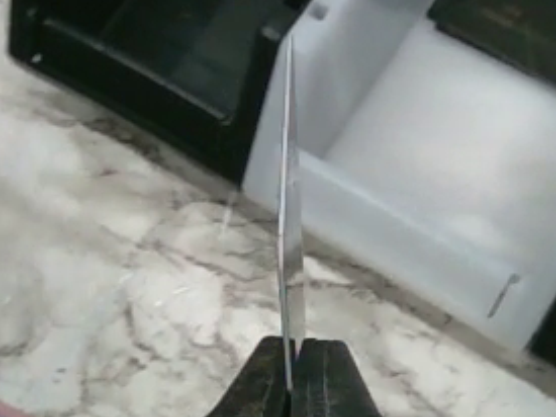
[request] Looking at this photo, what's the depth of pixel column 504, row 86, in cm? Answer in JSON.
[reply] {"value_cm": 36.9}
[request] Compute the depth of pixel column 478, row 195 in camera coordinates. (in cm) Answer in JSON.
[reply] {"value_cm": 35.3}
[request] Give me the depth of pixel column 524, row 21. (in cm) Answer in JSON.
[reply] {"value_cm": 37.3}
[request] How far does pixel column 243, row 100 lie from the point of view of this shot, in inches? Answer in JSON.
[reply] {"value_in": 12.7}
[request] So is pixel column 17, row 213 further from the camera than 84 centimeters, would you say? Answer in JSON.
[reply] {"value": false}
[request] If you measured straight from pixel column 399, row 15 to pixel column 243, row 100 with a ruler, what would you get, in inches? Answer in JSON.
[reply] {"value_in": 3.2}
